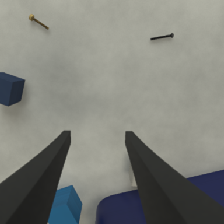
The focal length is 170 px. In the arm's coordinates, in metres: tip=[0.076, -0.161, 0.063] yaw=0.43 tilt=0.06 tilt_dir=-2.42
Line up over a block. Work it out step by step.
Block: at (3, 88)
Where the gripper would land: (101, 111)
Offset right in the picture ≈ -0.115 m
Offset up in the picture ≈ 0.034 m
Picture right, in the arm's axes = (cos(yaw), sin(yaw)) = (cos(0.43), sin(0.43)) = (0.909, 0.417)
Picture up, in the arm's axes = (-sin(yaw), cos(yaw)) = (-0.417, 0.909)
Move = offset right × picture right + offset up × picture up = -0.115 × (0.909, 0.417) + 0.034 × (-0.417, 0.909) = (-0.119, -0.017) m
Target = tip + move = (0.076, -0.161) + (-0.119, -0.017) = (-0.043, -0.178) m
Distance to move = √((-0.119)² + (-0.017)²) = 0.120 m
Lined up to begin with (within 0.02 m)? 0.120 ≥ 0.02, so no
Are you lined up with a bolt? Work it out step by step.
Bolt: at (163, 37)
Where the gripper would land: (101, 111)
Offset right in the picture ≈ 0.071 m
Offset up in the picture ≈ 0.095 m
Picture right, in the arm's axes = (cos(yaw), sin(yaw)) = (cos(0.43), sin(0.43)) = (0.909, 0.417)
Picture up, in the arm's axes = (-sin(yaw), cos(yaw)) = (-0.417, 0.909)
Move = offset right × picture right + offset up × picture up = 0.071 × (0.909, 0.417) + 0.095 × (-0.417, 0.909) = (0.025, 0.116) m
Target = tip + move = (0.076, -0.161) + (0.025, 0.116) = (0.101, -0.045) m
Distance to move = √(0.025² + 0.116²) = 0.119 m
Lined up (within 0.02 m)? 0.119 ≥ 0.02, so no
